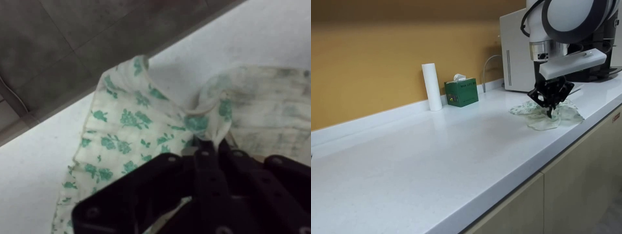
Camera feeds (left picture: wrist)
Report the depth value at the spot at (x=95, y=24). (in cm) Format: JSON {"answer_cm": 106.5}
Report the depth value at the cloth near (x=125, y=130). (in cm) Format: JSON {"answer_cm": 18.6}
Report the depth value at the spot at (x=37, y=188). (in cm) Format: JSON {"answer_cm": 24.4}
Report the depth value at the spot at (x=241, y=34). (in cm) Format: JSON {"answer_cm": 15.3}
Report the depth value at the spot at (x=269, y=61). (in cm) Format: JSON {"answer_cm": 15.5}
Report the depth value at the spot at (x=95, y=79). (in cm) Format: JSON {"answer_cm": 118.7}
